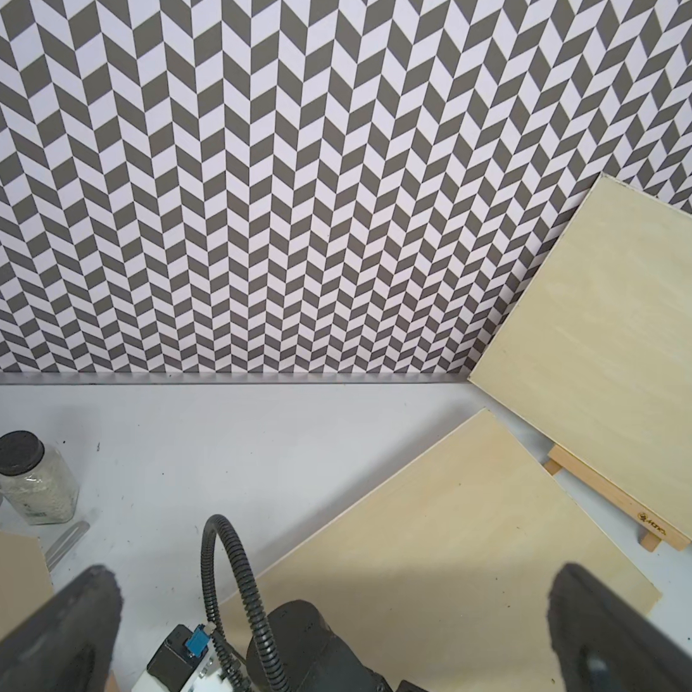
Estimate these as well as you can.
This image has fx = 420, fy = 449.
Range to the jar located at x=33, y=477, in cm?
~44.1 centimetres

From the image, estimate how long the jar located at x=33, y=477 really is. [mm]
~123 millimetres

